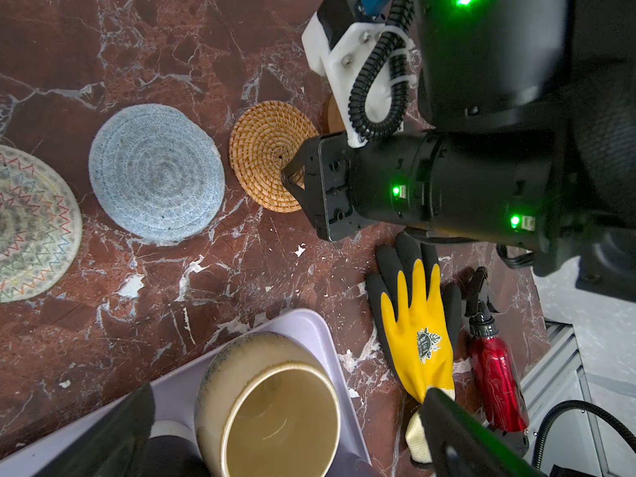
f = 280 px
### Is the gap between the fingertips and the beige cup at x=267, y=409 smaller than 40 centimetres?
yes

